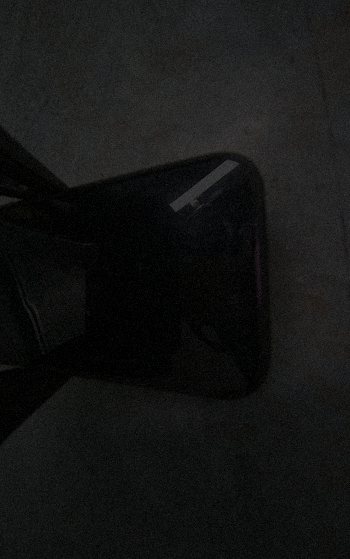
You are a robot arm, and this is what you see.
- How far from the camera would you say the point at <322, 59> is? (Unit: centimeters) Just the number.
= 7.6
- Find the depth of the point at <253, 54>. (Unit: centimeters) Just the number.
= 8.4
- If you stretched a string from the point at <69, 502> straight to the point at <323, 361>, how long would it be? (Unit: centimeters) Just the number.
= 14.2
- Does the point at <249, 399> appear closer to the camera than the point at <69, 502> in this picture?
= Yes
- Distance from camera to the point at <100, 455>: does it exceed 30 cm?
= No
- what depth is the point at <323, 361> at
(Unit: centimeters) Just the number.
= 7.5
